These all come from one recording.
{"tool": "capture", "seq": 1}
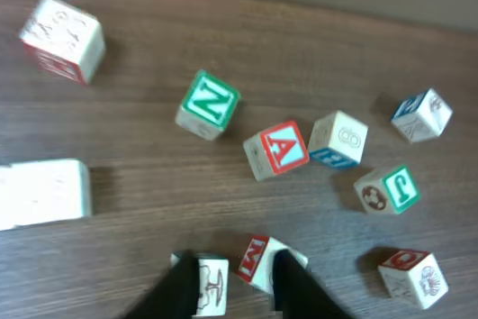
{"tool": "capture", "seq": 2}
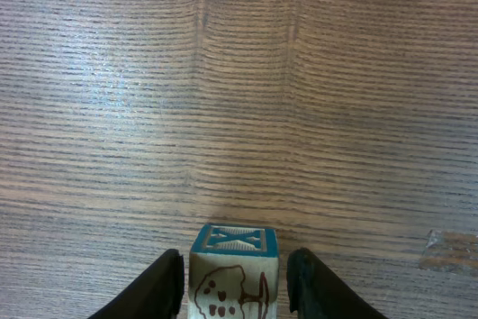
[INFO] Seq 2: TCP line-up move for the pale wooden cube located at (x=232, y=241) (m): left by 0.002, then up by 0.001
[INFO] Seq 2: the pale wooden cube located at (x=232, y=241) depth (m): 0.104
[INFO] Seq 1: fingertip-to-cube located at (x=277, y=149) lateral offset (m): right by 0.024
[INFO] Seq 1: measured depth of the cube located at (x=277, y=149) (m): 0.188
